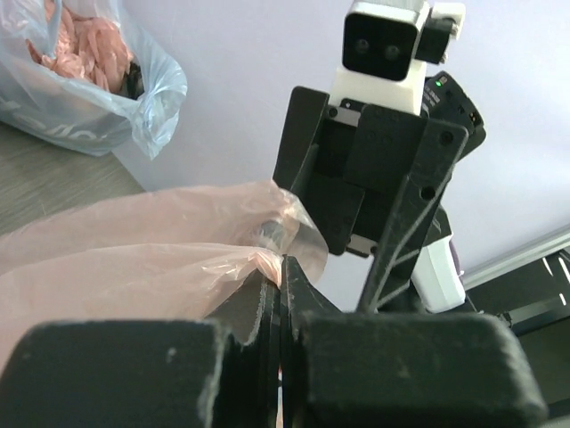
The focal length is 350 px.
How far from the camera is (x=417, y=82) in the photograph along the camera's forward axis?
0.215m

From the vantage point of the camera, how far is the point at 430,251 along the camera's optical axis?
0.377 m

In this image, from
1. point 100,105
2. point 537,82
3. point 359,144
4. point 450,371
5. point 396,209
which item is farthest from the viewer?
point 537,82

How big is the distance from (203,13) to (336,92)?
546mm

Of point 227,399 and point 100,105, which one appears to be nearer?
point 227,399

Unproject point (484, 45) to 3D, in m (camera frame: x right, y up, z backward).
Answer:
(0.351, 0.300, -0.612)

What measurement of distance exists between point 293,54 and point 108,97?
35.6cm

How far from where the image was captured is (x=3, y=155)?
1.705 ft

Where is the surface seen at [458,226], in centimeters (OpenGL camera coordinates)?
(38.3, -2.4, -77.3)

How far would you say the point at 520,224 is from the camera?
0.759 meters

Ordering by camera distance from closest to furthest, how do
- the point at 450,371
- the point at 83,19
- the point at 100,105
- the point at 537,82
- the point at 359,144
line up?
1. the point at 450,371
2. the point at 359,144
3. the point at 100,105
4. the point at 83,19
5. the point at 537,82

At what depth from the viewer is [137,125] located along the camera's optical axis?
0.532 m

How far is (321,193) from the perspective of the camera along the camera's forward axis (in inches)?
9.04

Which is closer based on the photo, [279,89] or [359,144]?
[359,144]

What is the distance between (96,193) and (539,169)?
867mm

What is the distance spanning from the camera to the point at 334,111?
0.222 metres

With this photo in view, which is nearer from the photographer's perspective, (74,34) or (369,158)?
(369,158)

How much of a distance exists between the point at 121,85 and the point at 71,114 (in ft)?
0.461

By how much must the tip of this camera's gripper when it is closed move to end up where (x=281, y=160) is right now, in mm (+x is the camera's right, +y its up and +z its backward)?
(1, 50, -56)

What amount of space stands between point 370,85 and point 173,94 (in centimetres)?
46.6

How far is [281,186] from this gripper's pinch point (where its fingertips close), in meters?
0.058

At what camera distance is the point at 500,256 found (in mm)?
799

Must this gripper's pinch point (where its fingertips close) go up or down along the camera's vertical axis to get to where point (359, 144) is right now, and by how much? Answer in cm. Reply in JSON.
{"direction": "up", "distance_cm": 6.2}

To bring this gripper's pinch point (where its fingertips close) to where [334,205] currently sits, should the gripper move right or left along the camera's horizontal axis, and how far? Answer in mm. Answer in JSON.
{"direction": "right", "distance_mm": 35}

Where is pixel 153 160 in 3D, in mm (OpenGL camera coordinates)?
(-296, 123, -782)

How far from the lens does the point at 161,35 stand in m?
0.669

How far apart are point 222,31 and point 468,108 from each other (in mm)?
547
